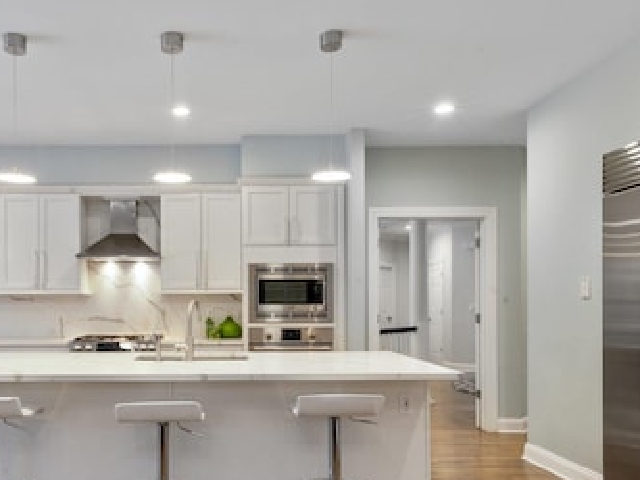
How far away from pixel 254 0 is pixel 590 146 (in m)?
2.33

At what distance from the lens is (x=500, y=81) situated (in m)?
4.26

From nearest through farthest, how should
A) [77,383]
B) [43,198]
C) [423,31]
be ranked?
[77,383], [423,31], [43,198]

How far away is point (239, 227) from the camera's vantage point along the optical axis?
206 inches

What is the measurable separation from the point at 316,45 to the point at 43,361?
7.61 feet

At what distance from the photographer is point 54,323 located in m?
5.17

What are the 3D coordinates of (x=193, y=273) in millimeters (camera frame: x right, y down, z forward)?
(-1137, 301, 5109)

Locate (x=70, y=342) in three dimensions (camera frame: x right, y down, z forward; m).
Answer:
(-2.21, 0.90, 4.87)

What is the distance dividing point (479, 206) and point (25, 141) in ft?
13.6

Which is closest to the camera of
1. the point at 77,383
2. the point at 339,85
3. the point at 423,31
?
the point at 77,383

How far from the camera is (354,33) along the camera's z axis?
3398mm

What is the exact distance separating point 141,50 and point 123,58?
160mm

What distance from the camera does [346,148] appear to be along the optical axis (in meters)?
5.26

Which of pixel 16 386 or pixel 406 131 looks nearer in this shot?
pixel 16 386

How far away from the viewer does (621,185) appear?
12.1 ft

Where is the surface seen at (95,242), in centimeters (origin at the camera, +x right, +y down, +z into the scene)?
(-210, 2, 526)

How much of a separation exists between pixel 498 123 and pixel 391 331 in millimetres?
4496

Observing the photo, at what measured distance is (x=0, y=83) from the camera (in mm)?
3746

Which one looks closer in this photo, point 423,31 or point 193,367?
point 193,367

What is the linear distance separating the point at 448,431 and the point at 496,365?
734 mm

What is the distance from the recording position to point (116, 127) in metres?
4.80

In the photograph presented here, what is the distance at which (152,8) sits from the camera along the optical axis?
116 inches

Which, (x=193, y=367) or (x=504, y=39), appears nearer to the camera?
(x=193, y=367)
